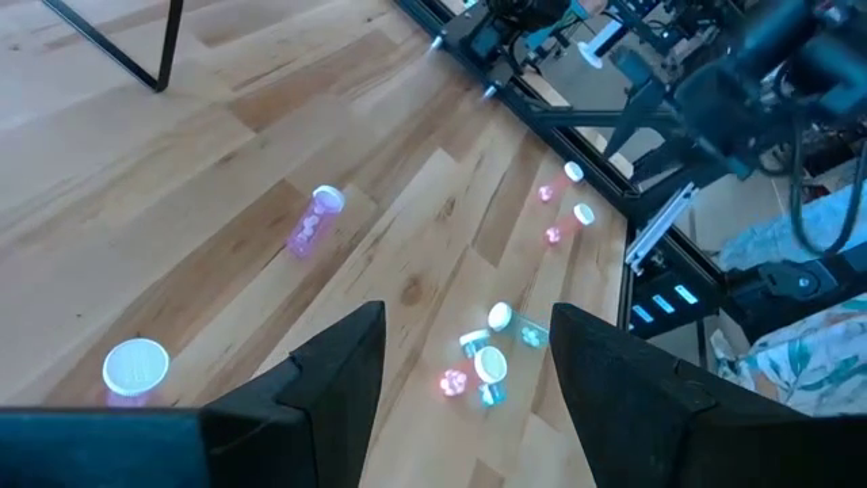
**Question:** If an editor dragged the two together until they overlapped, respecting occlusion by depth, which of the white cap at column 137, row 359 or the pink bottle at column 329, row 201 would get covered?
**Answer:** the pink bottle

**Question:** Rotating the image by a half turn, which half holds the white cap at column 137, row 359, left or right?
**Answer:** right

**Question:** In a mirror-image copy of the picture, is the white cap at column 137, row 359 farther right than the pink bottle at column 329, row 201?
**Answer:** yes

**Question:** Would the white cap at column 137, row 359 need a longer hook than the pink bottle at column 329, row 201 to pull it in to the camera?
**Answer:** no

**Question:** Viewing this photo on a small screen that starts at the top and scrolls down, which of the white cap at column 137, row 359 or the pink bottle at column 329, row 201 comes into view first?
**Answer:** the pink bottle

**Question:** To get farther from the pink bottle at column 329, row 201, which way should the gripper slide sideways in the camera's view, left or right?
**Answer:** right

